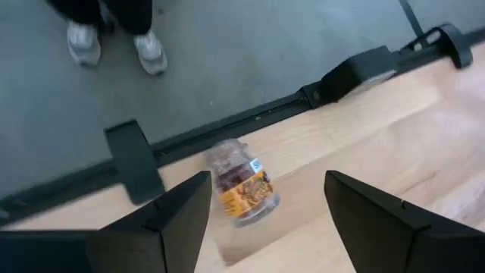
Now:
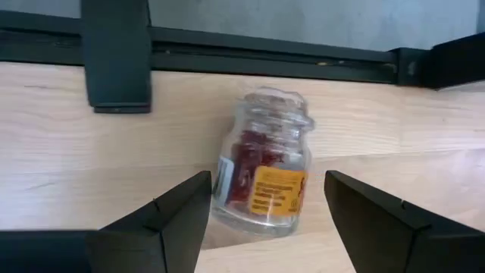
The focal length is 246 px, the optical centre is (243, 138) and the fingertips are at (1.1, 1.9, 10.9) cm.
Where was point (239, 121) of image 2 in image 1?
[212, 172]
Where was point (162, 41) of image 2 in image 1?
[159, 149]
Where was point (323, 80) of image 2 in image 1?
[264, 126]
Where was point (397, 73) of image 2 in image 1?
[309, 102]
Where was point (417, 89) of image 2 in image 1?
[327, 106]
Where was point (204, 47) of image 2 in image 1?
[183, 141]
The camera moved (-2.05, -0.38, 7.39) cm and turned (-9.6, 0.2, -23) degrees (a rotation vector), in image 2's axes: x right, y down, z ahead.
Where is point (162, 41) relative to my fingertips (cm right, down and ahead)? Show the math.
Match in image 1: (159, 149)
Lens distortion: small
With the camera's turn undone = (159, 149) rotated by (9.6, -0.2, 23) degrees = (167, 74)
Disparity in y = 74 - 41 = 33 px
Pixels from centre = 74 - 138 = -64 px
Depth = (focal length × move down - pixels from centre × move ahead) / disparity = (246 × (-0.38) - (-64) × 7.39) / 33 = (-93.48 - (-472.96)) / 33 = 379.48 / 33 = 11.5 cm
Right of the camera = (x - centre x) × depth / focal length = (162 - 243) × 11.5 / 246 = -3.8 cm
Down from the camera = (y - centre y) × depth / focal length = (41 - 138) × 11.5 / 246 = -4.5 cm
Offset = (right, down, depth) - fingertips = (-3.8, -4.5, 11.5) - (1.1, 1.9, 10.9) = (-4.9, -6.4, 0.6) cm
Between the fingers? no
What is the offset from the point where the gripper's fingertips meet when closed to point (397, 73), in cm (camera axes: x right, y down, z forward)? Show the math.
Match in image 1: (309, 102)
Lens distortion: small
With the camera's turn undone = (309, 102) rotated by (9.6, -0.2, 23) degrees = (327, 90)
Disparity in x = 327 - 397 = -70 px
Pixels from centre = 327 - 243 = 84 px
Depth = (focal length × move right - pixels from centre × move ahead) / disparity = (246 × (-2.05) - 84 × 7.39) / (-70) = (-504.3 - 620.76) / (-70) = -1125.06 / (-70) = 16.1 cm
Right of the camera = (x - centre x) × depth / focal length = (397 - 243) × 16.1 / 246 = 10.1 cm
Down from the camera = (y - centre y) × depth / focal length = (73 - 138) × 16.1 / 246 = -4.3 cm
Offset = (right, down, depth) - fingertips = (10.1, -4.3, 16.1) - (1.1, 1.9, 10.9) = (9.0, -6.2, 5.2) cm
Between the fingers? no
